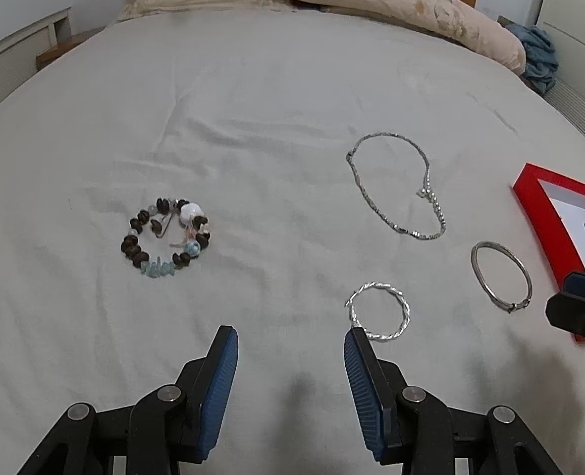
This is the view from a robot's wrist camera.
(1) From the camera, how far is the surface at (31, 202) (m)? No need to be exact. Use a full sentence.
Solution: The camera depth at the surface at (31, 202) is 0.23 meters.
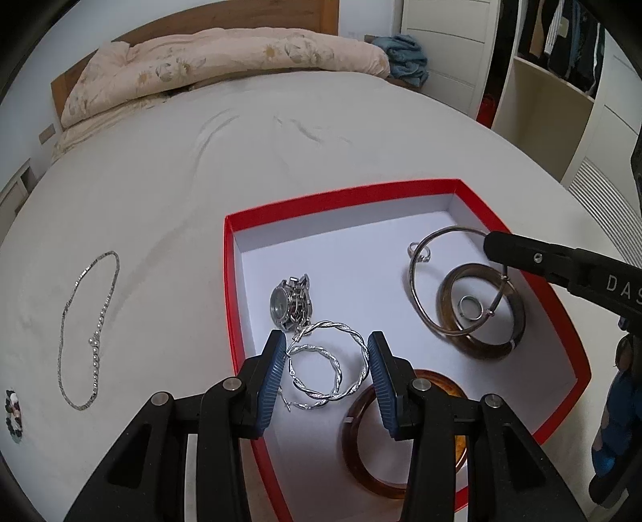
(2) From the camera, how far is the surface at (457, 288) (m)? No need to be exact. Use a full sentence.
Solution: The camera depth at the surface at (457, 288) is 0.17 meters.
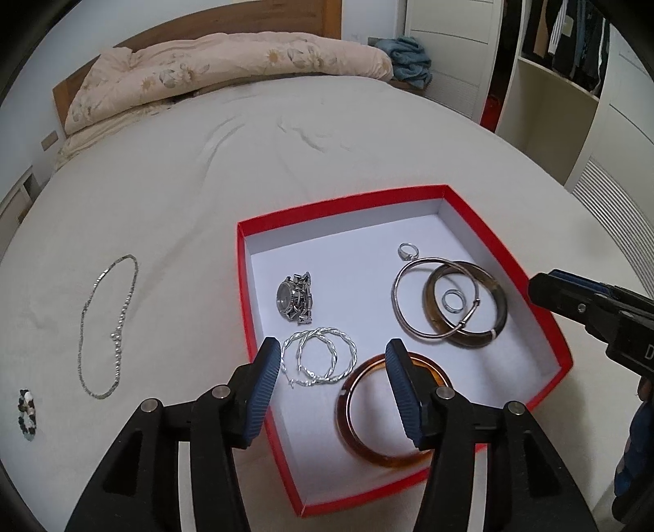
(3) From the camera, how far is the surface at (457, 359) (m)? No need to be exact. Use a full sentence.
Solution: The camera depth at the surface at (457, 359) is 0.16 meters.
